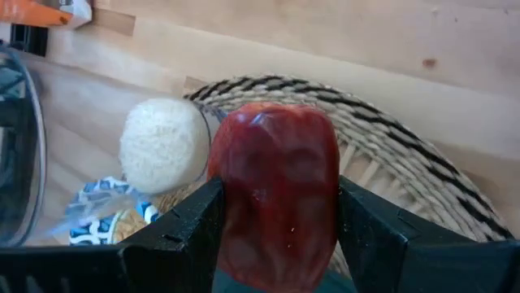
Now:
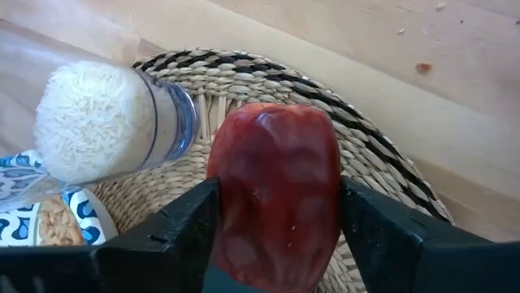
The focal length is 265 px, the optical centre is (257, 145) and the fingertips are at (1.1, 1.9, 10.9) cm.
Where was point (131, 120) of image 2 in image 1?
[191, 138]
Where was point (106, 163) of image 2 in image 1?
[177, 174]
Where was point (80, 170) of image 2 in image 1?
[158, 182]
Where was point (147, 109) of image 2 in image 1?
[201, 128]
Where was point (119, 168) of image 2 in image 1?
[186, 177]
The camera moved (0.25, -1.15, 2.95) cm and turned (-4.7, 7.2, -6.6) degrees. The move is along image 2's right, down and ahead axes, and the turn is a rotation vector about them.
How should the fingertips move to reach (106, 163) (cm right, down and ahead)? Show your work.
Same point in image 1: (177, 174)
Lens distortion: small
Without the rotation = (177, 174) rotated by (4.7, -7.2, 6.6) degrees = (138, 141)
Disparity in x = 138 − 106 = 32 px
Pixels from centre = 138 − 257 = -119 px
Depth = (focal length × move right − pixels from centre × move ahead) / disparity = (265 × 0.25 − (-119) × 2.95) / 32 = (66.25 − (-351.05)) / 32 = 417.3 / 32 = 13.0 cm
Right of the camera = (x − centre x) × depth / focal length = (106 − 257) × 13.0 / 265 = -7.4 cm
Down from the camera = (y − centre y) × depth / focal length = (163 − 145) × 13.0 / 265 = 0.9 cm
Offset = (right, down, depth) − fingertips = (-7.4, 0.9, 13.0) − (1.1, 1.9, 10.9) = (-8.5, -1.0, 2.1) cm
Between the fingers? no
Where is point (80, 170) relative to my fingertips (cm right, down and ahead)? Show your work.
Same point in image 1: (158, 182)
Lens distortion: small
Without the rotation = (158, 182) rotated by (4.7, -7.2, 6.6) degrees = (116, 147)
Disparity in x = 116 − 80 = 36 px
Pixels from centre = 116 − 257 = -141 px
Depth = (focal length × move right − pixels from centre × move ahead) / disparity = (265 × 0.25 − (-141) × 2.95) / 36 = (66.25 − (-415.95)) / 36 = 482.2 / 36 = 13.4 cm
Right of the camera ≈ -9.1 cm
Down from the camera ≈ 1.3 cm
Offset = (right, down, depth) − fingertips = (-9.1, 1.3, 13.4) − (1.1, 1.9, 10.9) = (-10.2, -0.6, 2.5) cm
Between the fingers? no
